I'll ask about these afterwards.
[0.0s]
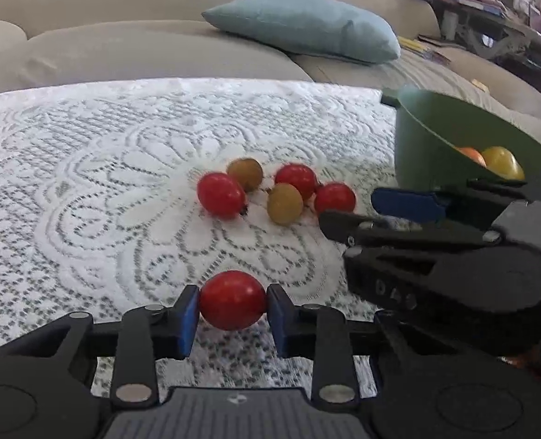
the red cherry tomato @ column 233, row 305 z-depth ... 5.6 inches.
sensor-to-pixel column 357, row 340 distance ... 3.9 inches.
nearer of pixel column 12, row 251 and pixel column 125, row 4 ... Pixel column 12, row 251.
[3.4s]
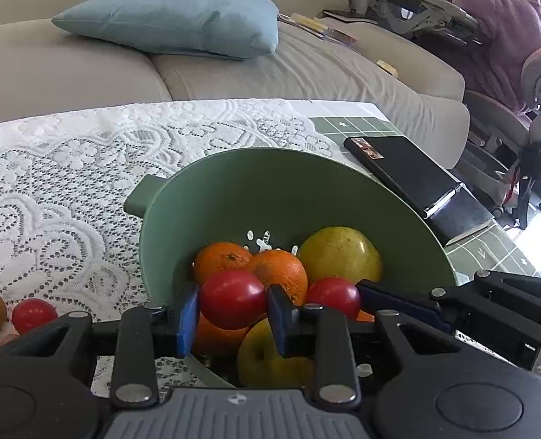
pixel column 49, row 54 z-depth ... 19.2 inches.
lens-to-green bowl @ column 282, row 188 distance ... 10.8 inches.
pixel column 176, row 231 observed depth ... 8.5 inches.
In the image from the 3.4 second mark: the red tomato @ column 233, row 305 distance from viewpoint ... 5.4 inches.
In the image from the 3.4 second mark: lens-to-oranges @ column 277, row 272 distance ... 8.1 inches.
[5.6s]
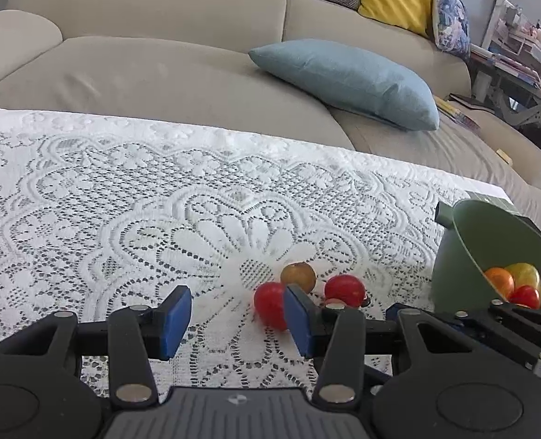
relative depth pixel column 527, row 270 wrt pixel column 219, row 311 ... 2.0 inches.
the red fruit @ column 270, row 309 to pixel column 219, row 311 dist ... 1.5 inches.
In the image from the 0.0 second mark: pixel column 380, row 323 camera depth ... 3.9 inches.
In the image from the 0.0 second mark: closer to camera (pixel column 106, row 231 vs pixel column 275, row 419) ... Pixel column 275, row 419.
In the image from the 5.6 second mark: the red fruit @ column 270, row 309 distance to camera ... 8.8 inches.
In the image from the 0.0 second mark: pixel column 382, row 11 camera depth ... 48.1 inches.
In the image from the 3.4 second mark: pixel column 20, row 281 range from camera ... 8.1 inches.
